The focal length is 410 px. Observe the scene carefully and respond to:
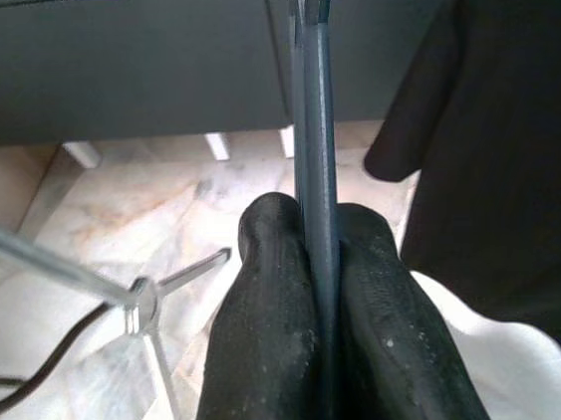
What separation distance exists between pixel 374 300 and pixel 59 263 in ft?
1.463

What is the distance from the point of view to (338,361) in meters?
0.066

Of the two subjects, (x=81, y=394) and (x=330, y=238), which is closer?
(x=330, y=238)

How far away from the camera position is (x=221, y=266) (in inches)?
36.45

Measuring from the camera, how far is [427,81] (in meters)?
0.334

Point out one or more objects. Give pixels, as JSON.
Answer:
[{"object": "dark hanger", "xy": [316, 140]}]

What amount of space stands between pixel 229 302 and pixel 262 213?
25 mm

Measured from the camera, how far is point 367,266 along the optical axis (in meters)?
0.069

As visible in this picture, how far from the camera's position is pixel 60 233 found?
1039mm

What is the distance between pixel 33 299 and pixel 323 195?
107.9 centimetres

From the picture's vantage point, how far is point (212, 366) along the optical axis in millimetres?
59

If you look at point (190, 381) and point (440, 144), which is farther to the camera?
point (190, 381)

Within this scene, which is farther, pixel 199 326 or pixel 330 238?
pixel 199 326

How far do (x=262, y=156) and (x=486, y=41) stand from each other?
0.837 m

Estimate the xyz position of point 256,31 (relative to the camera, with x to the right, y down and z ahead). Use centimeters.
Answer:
(-4.0, -29.4, 65.1)

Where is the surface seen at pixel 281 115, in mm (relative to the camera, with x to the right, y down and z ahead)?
(1, -193, 819)

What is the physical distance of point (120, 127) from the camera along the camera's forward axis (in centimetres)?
87.0

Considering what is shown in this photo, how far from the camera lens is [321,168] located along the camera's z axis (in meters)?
0.078
